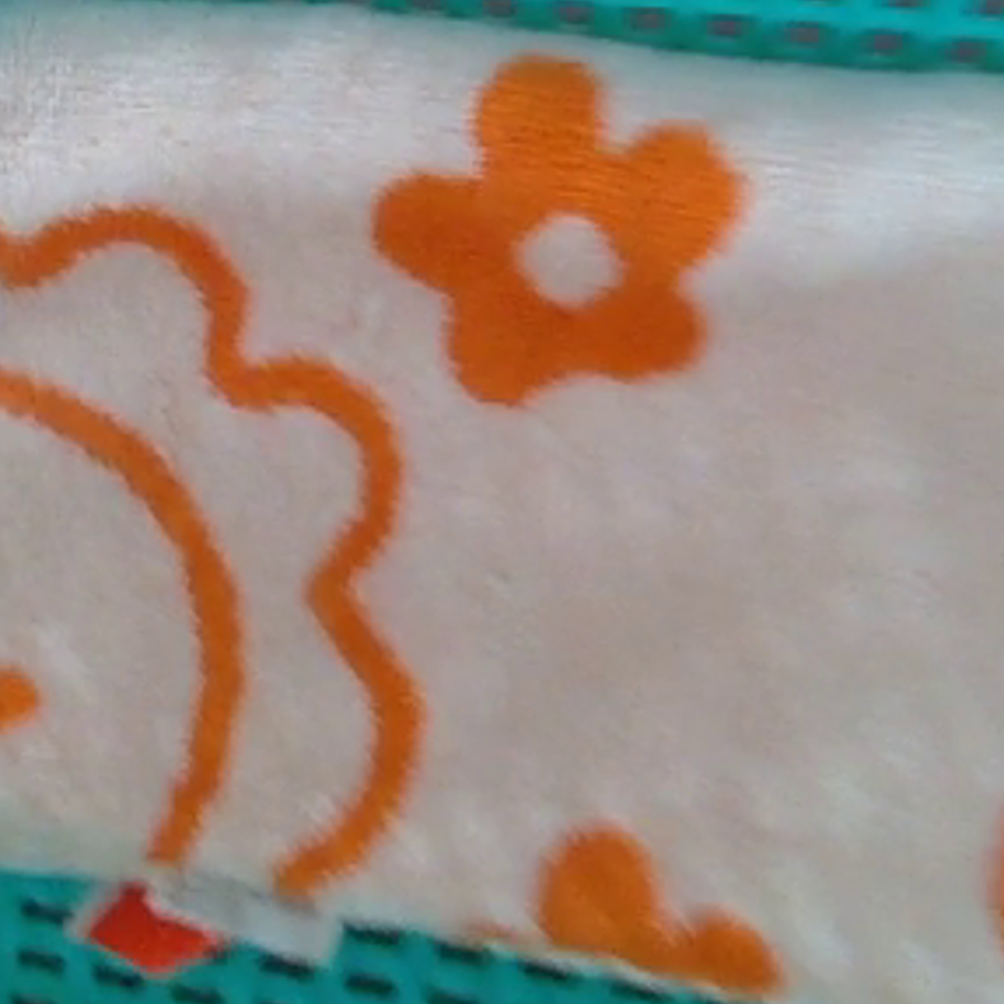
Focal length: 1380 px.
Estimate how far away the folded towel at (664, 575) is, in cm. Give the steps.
Physical size ≈ 12.9 cm
Edge pixels: (621, 965), (722, 61)
Apparent size = √((722 - 621)² + (965 - 61)²) = 910 px
Depth = focal length · physical size / apparent size = 1380 · 12.9 / 910 = 19.6 cm
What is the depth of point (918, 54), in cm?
18.6
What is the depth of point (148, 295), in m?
0.207
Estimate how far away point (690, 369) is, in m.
0.194
